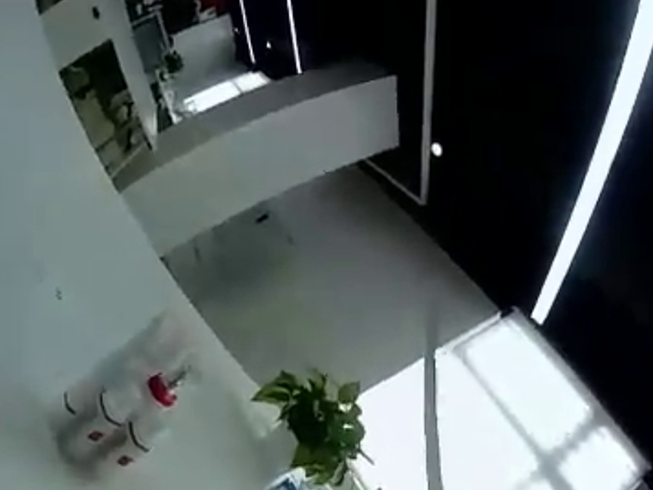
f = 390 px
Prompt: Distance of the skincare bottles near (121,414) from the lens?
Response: Roughly 31 cm.

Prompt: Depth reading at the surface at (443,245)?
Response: Roughly 332 cm.

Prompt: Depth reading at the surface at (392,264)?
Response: Roughly 325 cm.

